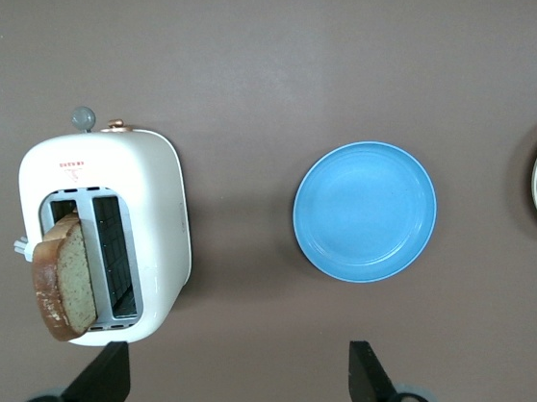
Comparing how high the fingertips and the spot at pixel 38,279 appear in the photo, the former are lower.
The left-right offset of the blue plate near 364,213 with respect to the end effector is 152 millimeters right.
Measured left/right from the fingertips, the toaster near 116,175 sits 131 millimeters left.
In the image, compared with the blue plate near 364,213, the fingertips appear lower.
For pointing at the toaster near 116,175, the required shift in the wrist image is up.
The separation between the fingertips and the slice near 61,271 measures 229 millimeters.
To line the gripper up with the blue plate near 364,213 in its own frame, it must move 23 millimeters up.
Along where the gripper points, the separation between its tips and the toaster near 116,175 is 199 millimeters.
